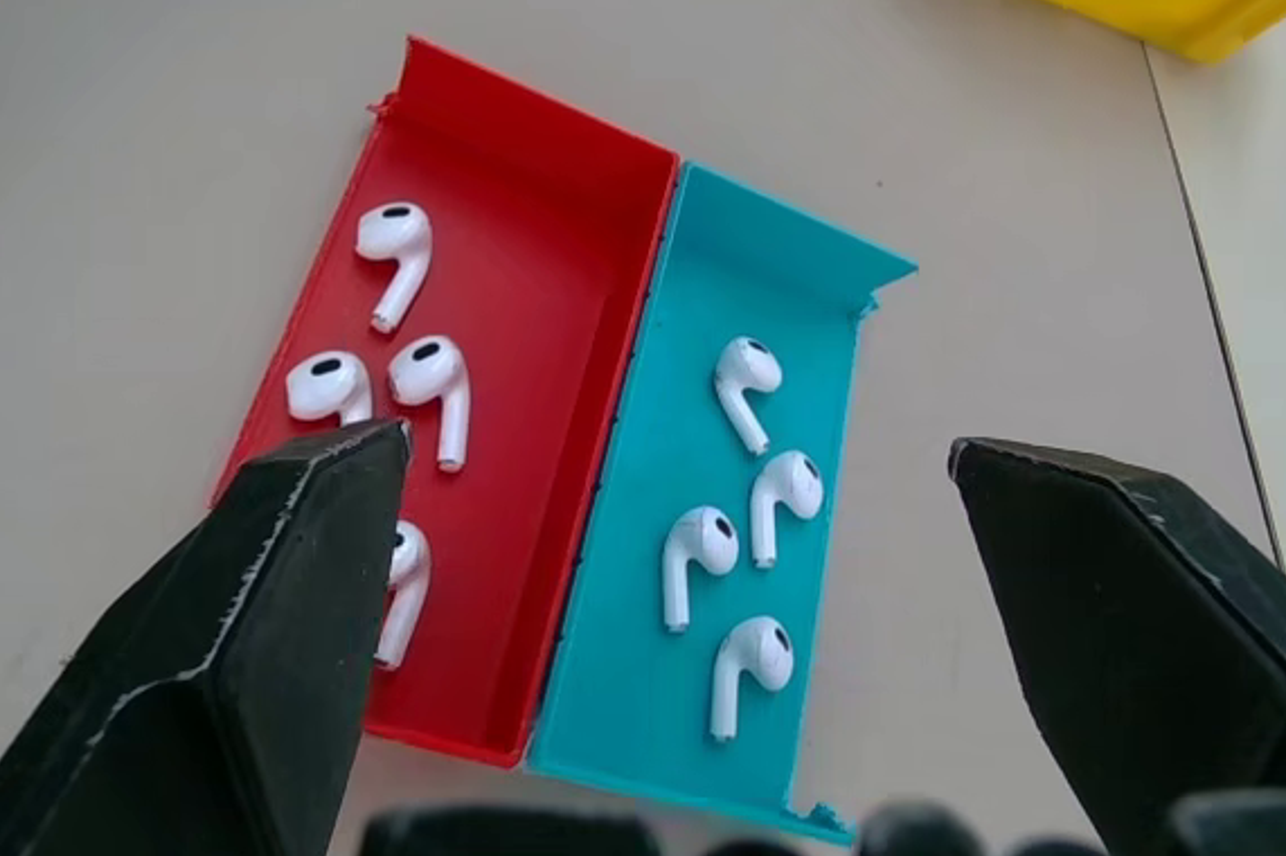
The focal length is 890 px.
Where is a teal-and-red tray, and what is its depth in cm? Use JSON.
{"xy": [640, 287], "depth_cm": 21.1}
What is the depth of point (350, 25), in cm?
23.2
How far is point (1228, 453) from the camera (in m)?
0.299
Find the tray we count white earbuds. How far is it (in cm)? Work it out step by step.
Location: (694, 685)
Edge pixels: (686, 803), (827, 225)
Apparent size = √((827 − 686)² + (803 − 225)²) = 595 px
Real size ≈ 14.8 cm
Depth = focal length × real size ÷ apparent size = 890 × 14.8 ÷ 595 = 22.1 cm
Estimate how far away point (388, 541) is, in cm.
9.7
